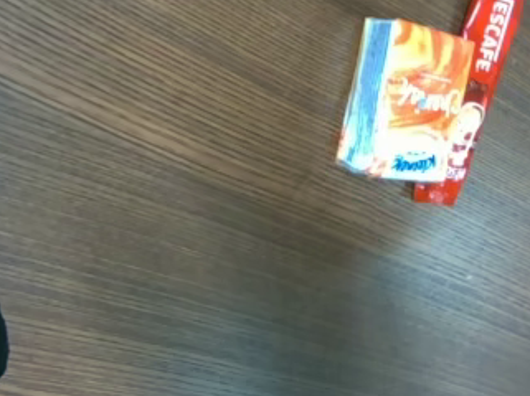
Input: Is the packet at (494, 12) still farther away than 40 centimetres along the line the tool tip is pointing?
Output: nope
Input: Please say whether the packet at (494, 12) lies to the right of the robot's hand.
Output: yep
